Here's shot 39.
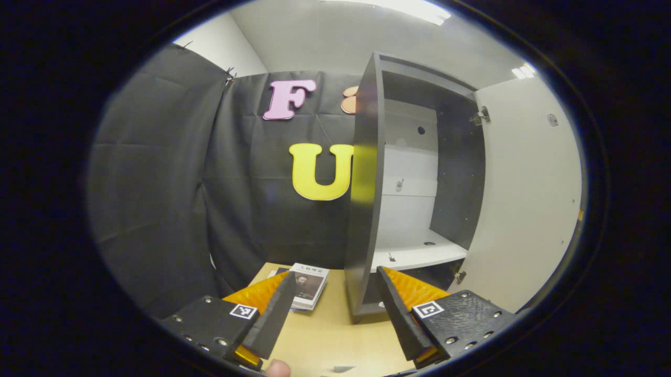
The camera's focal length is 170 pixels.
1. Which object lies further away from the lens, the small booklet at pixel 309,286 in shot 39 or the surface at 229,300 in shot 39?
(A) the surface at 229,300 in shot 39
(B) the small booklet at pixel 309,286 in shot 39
B
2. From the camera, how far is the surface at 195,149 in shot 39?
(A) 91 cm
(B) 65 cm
B
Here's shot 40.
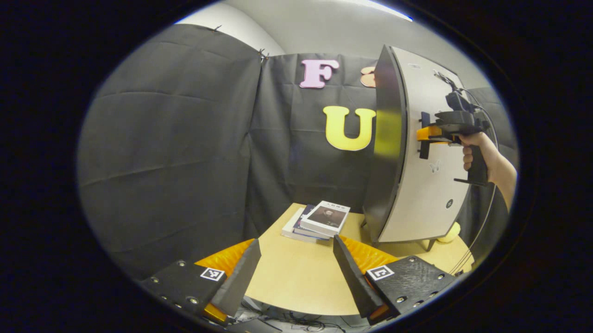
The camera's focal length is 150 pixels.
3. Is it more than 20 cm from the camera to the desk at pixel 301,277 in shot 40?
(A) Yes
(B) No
A
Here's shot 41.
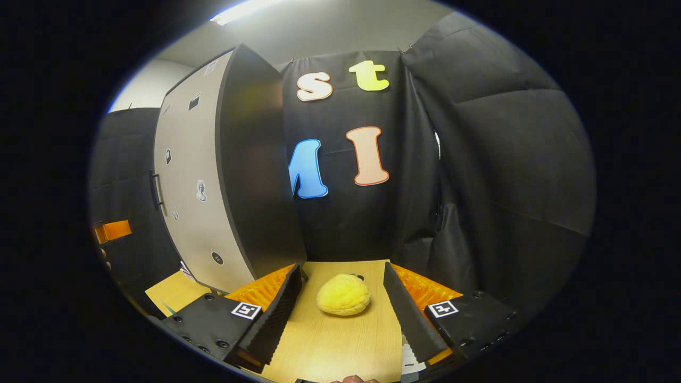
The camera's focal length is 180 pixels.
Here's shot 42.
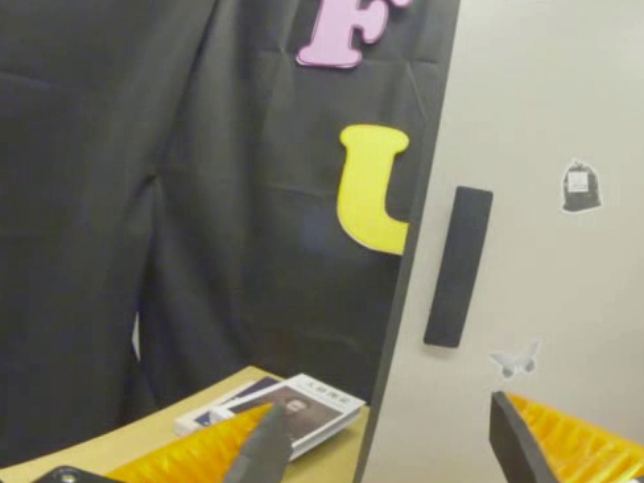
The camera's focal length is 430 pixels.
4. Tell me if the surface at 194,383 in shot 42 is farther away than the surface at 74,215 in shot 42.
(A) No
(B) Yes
B
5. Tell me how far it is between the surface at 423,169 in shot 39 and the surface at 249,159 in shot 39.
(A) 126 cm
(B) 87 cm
B
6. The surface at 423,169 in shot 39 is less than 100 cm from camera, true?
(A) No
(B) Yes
B
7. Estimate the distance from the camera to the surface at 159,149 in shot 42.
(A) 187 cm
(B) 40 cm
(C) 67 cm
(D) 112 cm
D
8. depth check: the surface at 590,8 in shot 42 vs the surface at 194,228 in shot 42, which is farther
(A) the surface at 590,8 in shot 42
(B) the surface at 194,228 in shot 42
B
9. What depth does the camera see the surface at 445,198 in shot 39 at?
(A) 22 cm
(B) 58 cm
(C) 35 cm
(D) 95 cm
B
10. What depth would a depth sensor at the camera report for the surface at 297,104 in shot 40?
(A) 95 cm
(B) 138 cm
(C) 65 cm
A
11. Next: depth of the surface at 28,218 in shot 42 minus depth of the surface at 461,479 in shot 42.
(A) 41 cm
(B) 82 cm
A
